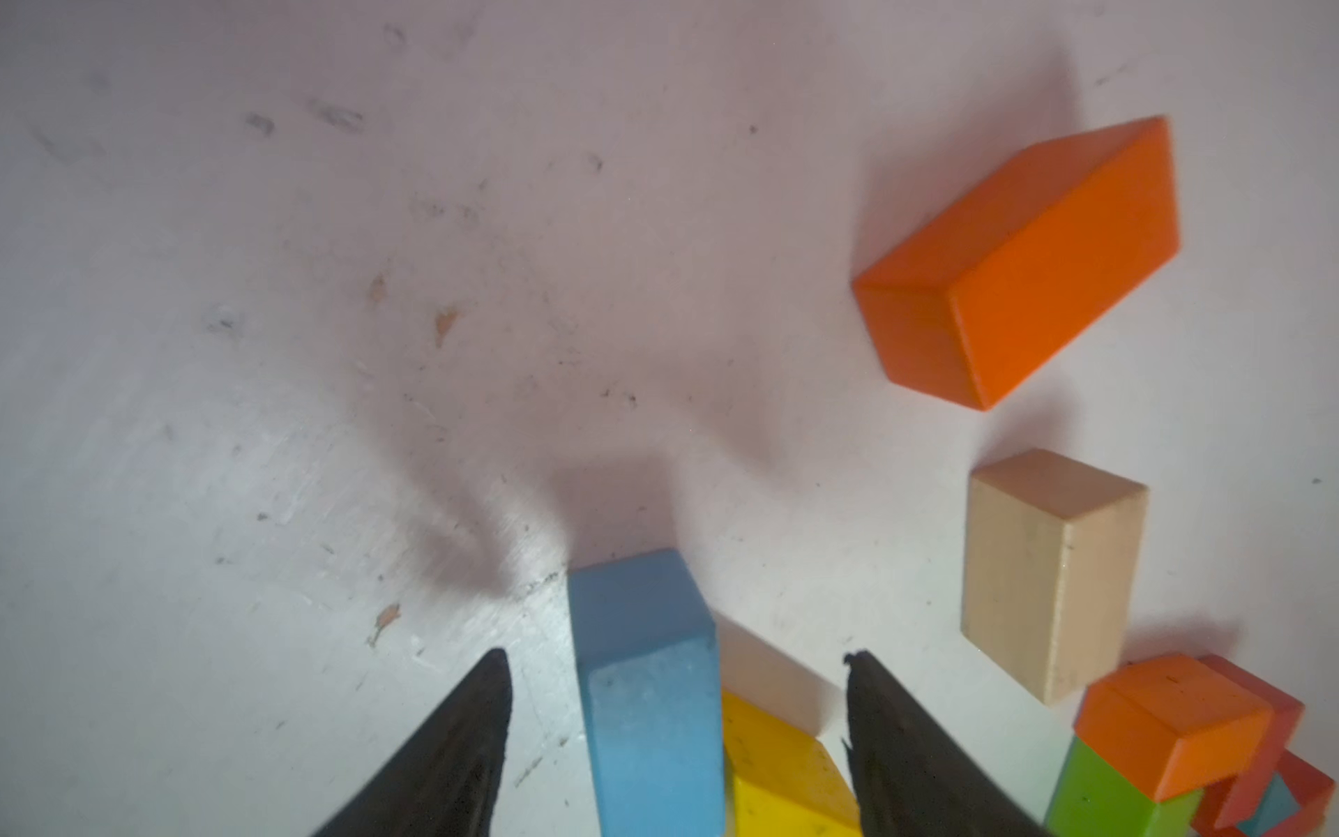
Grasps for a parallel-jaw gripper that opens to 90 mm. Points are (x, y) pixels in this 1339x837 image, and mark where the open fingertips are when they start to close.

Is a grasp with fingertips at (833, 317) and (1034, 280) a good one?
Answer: No

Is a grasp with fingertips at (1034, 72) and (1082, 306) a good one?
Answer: Yes

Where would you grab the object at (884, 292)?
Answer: [[831, 303], [1089, 122]]

